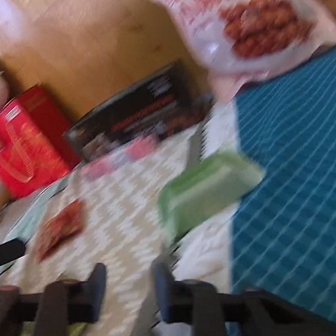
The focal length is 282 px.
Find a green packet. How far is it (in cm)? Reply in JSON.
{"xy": [206, 191], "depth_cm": 19.6}
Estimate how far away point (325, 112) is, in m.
0.189
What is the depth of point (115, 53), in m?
0.486
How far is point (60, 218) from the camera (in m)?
0.352
